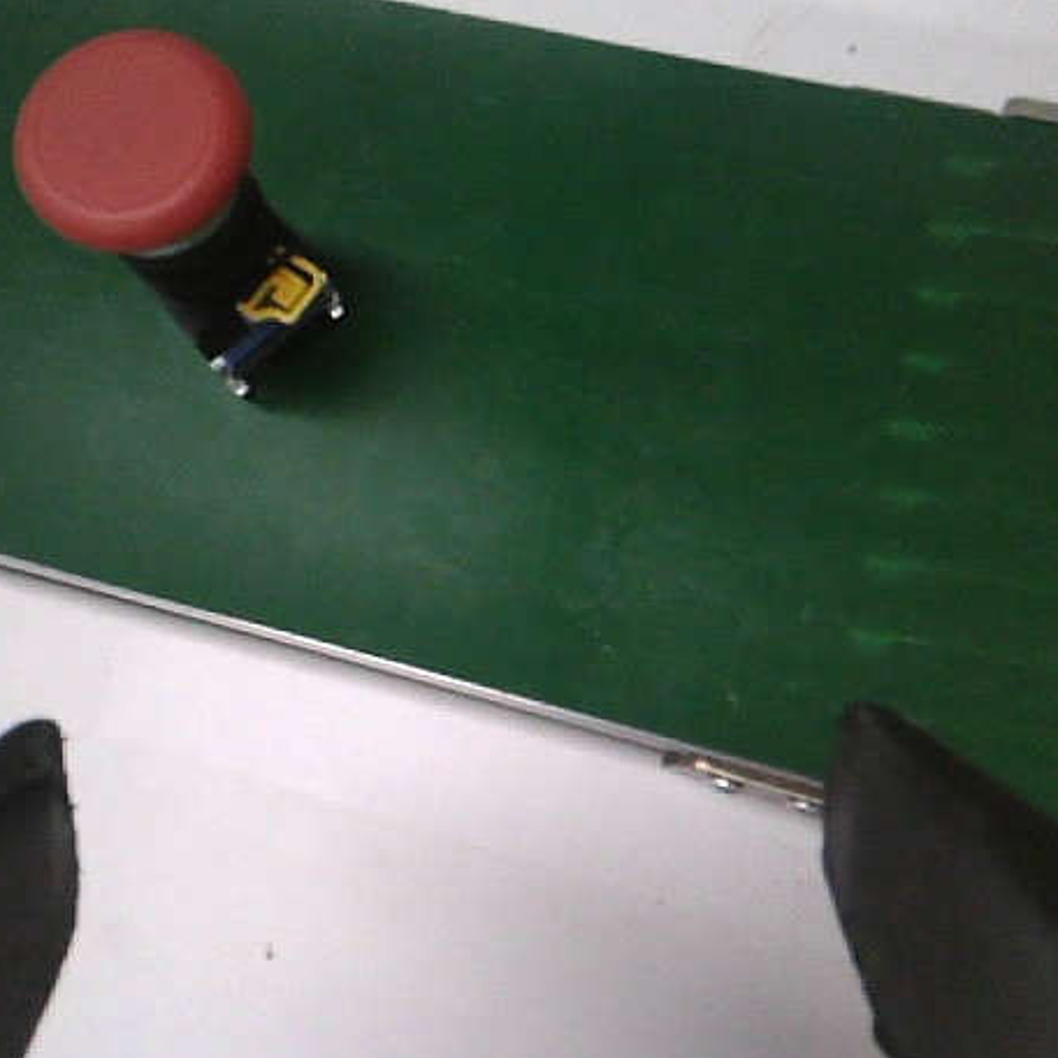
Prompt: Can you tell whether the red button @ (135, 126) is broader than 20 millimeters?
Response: Yes.

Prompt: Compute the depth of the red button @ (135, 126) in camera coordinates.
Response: Roughly 17.1 centimeters.

